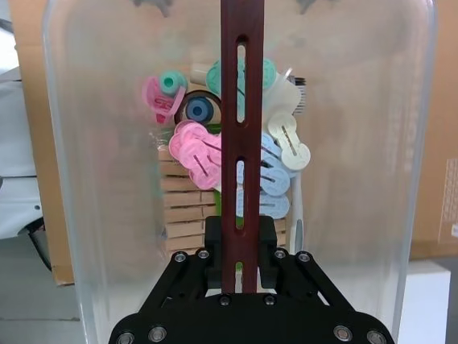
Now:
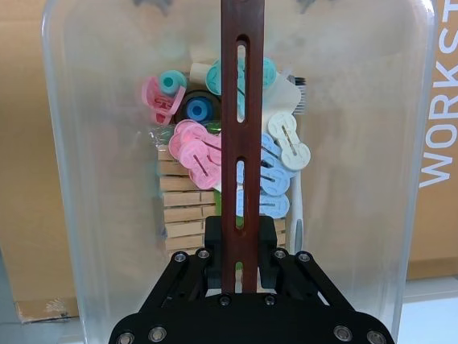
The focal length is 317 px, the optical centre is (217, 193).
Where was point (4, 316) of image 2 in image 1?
[31, 312]
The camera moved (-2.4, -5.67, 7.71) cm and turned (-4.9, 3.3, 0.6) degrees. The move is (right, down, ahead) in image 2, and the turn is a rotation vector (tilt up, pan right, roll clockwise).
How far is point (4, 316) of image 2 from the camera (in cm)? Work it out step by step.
Match in image 1: (31, 312)
Lens distortion: small
Without the rotation = (31, 312) rotated by (4.9, -3.3, -0.6) degrees = (13, 288)
Disparity in y = 288 − 316 = -28 px
Pixels from centre = 288 − 193 = 95 px
Depth = (focal length × move down − pixels from centre × move ahead) ÷ disparity = (317 × (-5.67) − 95 × 7.71) ÷ (-28) = (-1797.39 − 732.45) ÷ (-28) = -2529.84 ÷ (-28) = 90.4 cm
